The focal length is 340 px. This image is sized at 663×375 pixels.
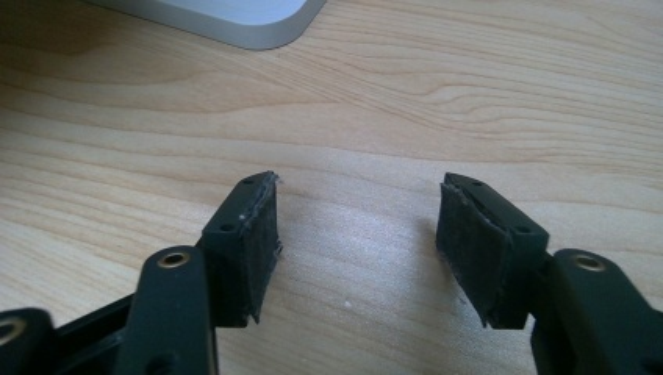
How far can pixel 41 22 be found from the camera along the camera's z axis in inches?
6.30

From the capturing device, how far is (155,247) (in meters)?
0.106

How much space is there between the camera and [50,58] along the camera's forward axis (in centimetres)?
14.8

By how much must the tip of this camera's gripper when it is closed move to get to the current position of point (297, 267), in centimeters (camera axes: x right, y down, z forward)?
(-1.9, 1.8, -0.9)

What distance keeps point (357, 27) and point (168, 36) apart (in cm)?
8.8

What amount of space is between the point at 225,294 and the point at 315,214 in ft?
0.158

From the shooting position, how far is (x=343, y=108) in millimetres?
135

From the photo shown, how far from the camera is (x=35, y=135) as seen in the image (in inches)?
5.02

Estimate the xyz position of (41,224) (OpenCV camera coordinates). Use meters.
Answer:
(-0.094, 0.012, 0.110)

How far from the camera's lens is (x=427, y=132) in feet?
0.424

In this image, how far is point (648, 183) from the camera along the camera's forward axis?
0.390 ft

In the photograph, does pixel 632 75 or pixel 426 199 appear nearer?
pixel 426 199

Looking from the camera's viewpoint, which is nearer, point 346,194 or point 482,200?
point 482,200

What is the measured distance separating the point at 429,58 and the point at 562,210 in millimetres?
81

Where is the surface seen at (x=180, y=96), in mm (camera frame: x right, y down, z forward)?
(-61, -37, 137)

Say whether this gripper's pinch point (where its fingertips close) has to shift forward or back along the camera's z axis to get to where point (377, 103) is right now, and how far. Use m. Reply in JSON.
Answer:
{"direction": "forward", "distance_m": 0.024}

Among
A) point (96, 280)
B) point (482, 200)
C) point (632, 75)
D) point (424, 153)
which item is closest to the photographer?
point (482, 200)

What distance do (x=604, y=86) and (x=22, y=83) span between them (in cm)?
24.3

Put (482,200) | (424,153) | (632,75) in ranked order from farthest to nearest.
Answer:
(632,75)
(424,153)
(482,200)

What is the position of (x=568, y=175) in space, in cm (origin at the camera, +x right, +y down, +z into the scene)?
(8.5, -0.4, 12.0)

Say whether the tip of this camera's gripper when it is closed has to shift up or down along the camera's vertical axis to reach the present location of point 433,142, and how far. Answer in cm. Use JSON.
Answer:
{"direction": "up", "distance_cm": 2.3}

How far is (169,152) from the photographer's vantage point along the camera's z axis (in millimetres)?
124

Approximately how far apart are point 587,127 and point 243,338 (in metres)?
0.145

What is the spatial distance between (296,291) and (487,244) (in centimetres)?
5.5

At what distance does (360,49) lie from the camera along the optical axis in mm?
152

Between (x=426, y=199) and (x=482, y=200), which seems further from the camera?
(x=426, y=199)

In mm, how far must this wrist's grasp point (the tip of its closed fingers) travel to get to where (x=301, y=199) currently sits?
19
